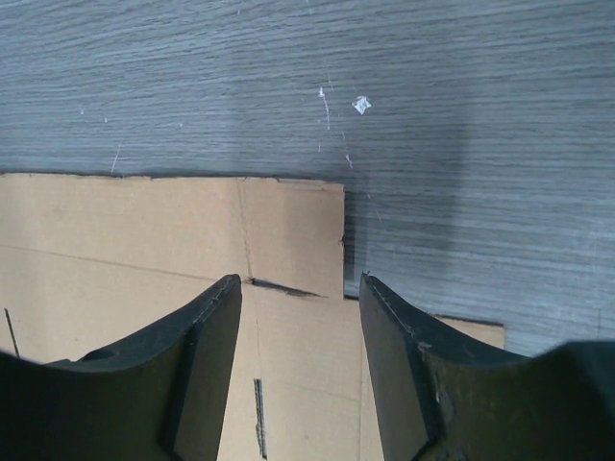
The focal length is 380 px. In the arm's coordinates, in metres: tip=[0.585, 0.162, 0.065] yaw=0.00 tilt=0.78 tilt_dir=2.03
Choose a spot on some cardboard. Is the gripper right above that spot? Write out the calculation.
Cardboard: pixel (103, 254)
Where the gripper would land: (330, 257)
Offset right in the image ~ -0.164 m
Offset up in the image ~ -0.017 m
Image right, in the arm's axes = (cos(yaw), sin(yaw)) = (cos(0.00), sin(0.00)) = (1.000, 0.000)
Image up, in the arm's axes = (-sin(yaw), cos(yaw)) = (0.000, 1.000)
Move = offset right * image right + offset up * image up = -0.164 * (1.000, 0.000) + (-0.017) * (0.000, 1.000) = (-0.164, -0.017) m
New position = tip + move = (0.585, 0.162) + (-0.164, -0.017) = (0.421, 0.145) m
Distance to move = sqrt((-0.164)**2 + (-0.017)**2) = 0.165 m
Lined up (within 0.02 m)? 0.165 >= 0.02, so no
